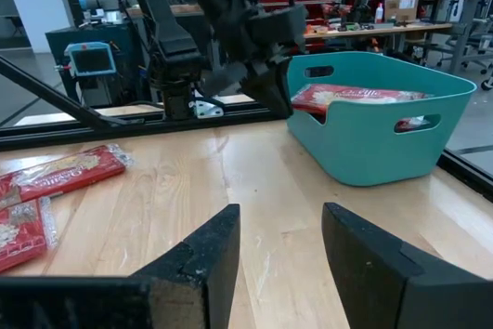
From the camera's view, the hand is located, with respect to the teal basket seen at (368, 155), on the left.
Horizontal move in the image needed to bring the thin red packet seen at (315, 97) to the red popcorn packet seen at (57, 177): left.
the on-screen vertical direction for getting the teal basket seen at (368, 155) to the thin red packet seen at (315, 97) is up
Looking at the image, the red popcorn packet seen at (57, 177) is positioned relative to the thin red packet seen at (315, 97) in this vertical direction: down.
